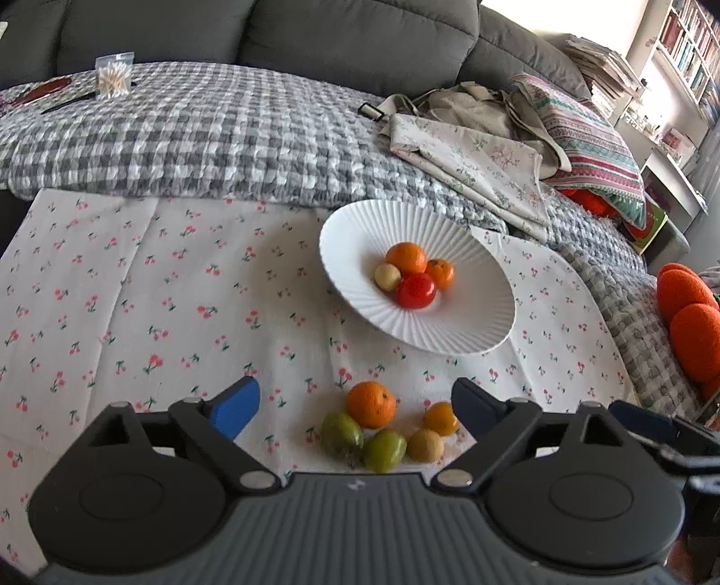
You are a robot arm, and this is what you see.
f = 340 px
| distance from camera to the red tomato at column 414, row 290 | 31 centimetres |
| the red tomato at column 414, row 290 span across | 4 centimetres |
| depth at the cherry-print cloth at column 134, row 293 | 25 centimetres |
